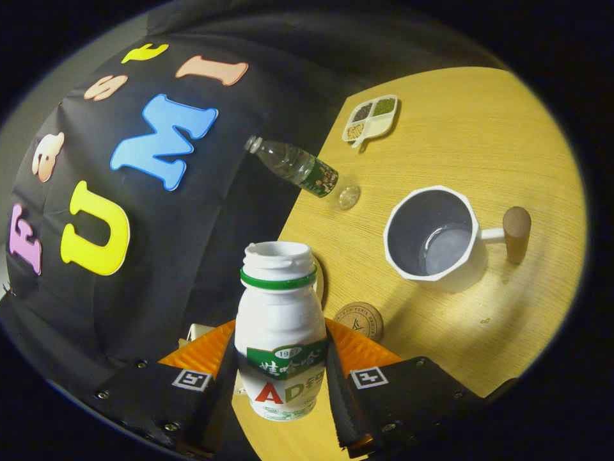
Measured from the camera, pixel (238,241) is 65.1 centimeters away.
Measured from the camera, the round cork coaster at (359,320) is 23.4 centimeters away.
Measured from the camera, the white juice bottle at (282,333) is 8.9 centimeters away.
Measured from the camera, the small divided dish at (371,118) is 42.7 centimeters away.
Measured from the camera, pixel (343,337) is 10.9 centimeters away.
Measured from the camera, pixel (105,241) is 46.3 centimeters away.
